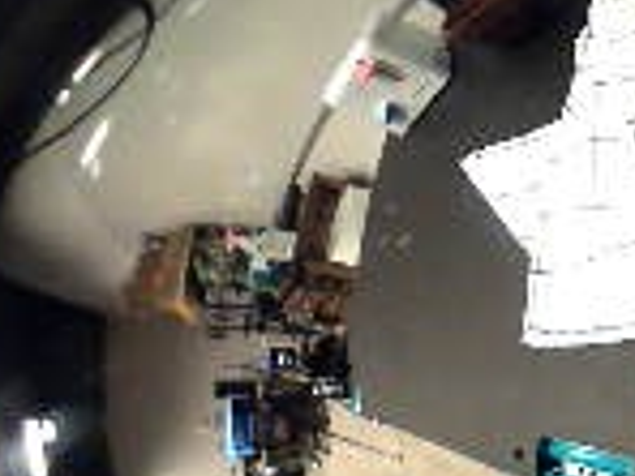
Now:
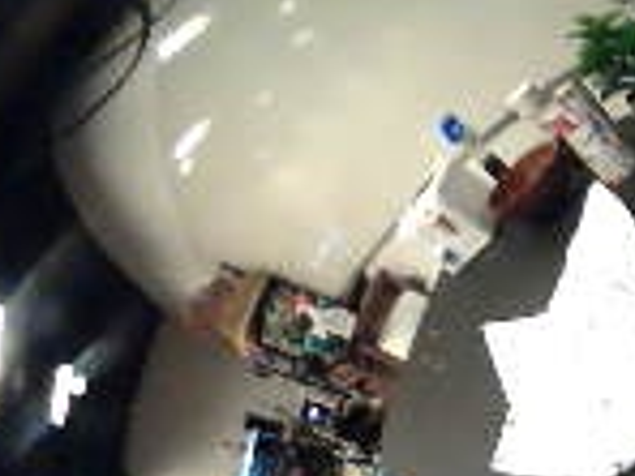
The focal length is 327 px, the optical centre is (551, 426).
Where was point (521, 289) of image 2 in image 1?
[505, 116]
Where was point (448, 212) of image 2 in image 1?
[387, 57]
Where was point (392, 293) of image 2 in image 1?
[332, 197]
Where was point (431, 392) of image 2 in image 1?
[399, 276]
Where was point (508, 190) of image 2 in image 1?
[466, 16]
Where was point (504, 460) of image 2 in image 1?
[545, 325]
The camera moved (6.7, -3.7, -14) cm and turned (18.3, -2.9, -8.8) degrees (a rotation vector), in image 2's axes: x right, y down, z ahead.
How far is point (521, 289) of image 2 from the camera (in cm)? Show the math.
Same point in image 1: (505, 116)
Lens distortion: too large to triangulate
Estimated depth ≈ 53.7 cm
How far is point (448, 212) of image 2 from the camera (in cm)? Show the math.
Same point in image 1: (387, 57)
Lens distortion: too large to triangulate
Estimated depth ≈ 60.4 cm
